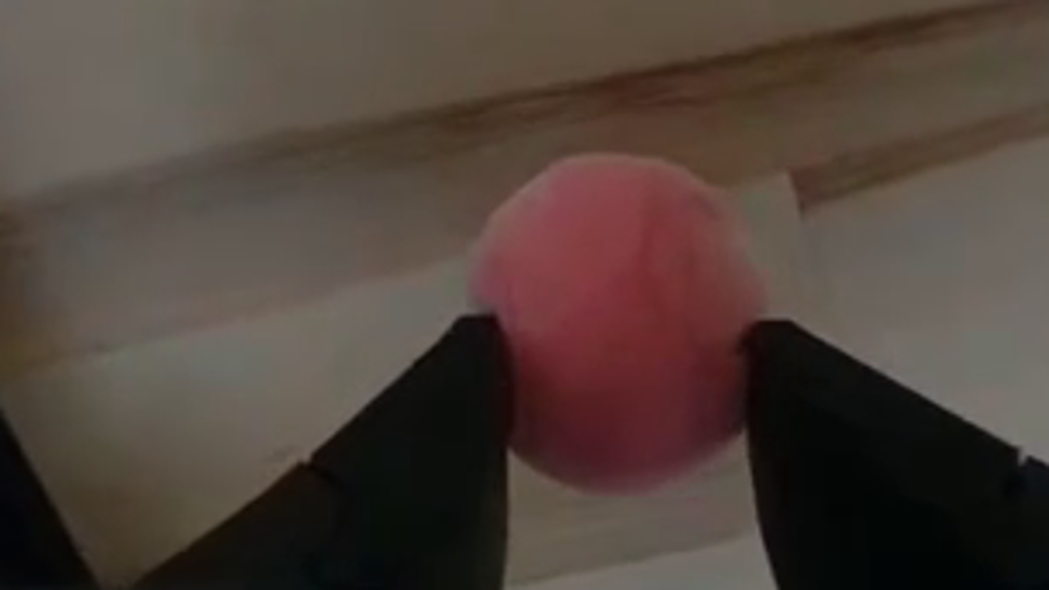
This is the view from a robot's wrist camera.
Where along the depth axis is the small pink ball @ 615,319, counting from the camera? Around 9.6 centimetres.
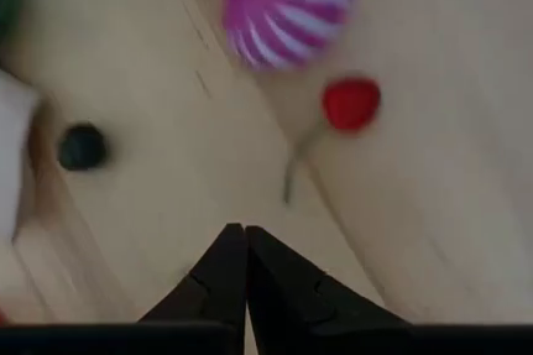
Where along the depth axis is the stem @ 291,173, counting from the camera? Around 18.8 centimetres.
